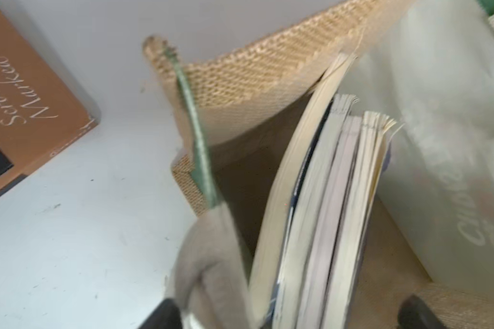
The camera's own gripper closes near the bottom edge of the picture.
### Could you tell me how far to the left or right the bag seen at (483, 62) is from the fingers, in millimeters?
right: 116

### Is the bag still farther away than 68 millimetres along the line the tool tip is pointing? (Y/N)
Y

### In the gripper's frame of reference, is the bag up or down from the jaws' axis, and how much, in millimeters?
up: 35

